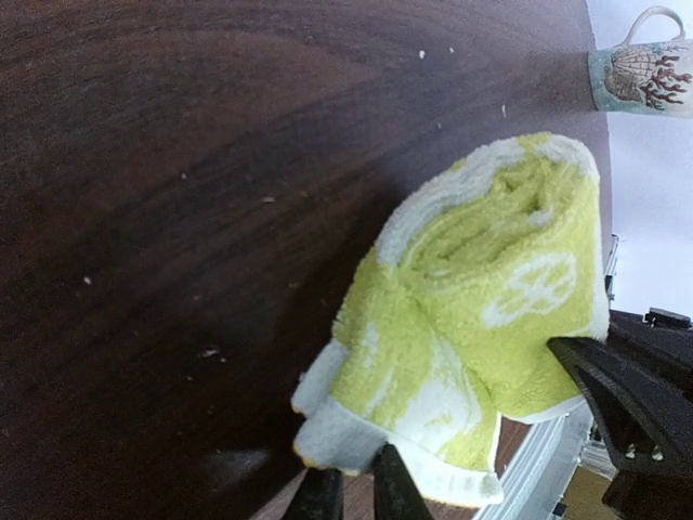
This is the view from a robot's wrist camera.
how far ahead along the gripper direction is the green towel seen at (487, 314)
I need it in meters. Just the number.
0.013
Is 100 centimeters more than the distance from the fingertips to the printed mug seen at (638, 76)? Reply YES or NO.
YES
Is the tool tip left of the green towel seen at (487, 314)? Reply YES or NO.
YES
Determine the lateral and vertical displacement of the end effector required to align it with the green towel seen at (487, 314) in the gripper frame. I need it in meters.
right 0.032 and up 0.040
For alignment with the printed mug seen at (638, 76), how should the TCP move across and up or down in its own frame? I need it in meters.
right 0.291 and up 0.163
